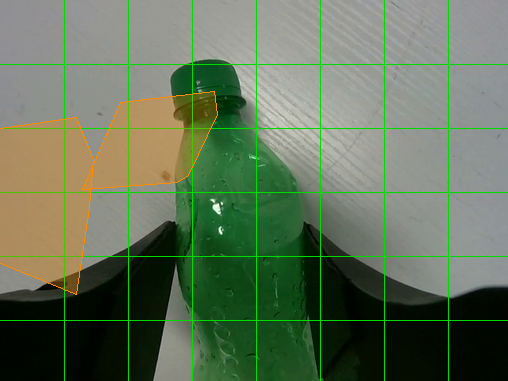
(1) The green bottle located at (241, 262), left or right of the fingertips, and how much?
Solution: Right: 2 millimeters
